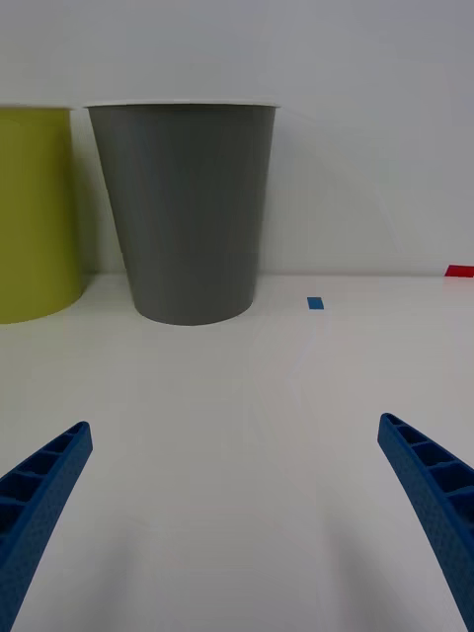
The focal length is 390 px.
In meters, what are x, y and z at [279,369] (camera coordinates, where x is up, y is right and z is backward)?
(-0.050, 0.042, -0.369)

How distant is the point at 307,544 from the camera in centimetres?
21.5

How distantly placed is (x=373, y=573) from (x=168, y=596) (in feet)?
0.350

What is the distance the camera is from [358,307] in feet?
1.627

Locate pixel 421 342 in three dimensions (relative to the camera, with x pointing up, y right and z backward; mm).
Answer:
(-27, 200, -416)

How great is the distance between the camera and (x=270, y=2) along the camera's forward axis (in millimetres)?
442

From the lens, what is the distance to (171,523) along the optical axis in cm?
22.7

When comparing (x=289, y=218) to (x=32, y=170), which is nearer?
(x=32, y=170)

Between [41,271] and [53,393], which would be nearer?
[53,393]

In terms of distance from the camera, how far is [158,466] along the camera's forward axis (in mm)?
265

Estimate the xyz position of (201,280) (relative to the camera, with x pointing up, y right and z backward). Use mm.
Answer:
(39, -37, -422)

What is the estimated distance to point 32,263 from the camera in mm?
434

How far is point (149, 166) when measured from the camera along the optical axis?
1.174ft

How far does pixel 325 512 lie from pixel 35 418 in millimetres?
230

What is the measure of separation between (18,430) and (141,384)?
0.333ft

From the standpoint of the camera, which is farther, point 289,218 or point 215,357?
point 289,218

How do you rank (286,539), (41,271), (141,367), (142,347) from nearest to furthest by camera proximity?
(286,539) → (141,367) → (142,347) → (41,271)

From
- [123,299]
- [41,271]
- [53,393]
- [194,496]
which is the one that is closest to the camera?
[194,496]

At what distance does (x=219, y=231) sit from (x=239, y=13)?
27.1 cm

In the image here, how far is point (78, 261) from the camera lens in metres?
0.509

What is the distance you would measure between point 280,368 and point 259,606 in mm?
208

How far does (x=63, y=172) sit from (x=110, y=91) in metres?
0.139

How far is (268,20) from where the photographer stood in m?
0.450
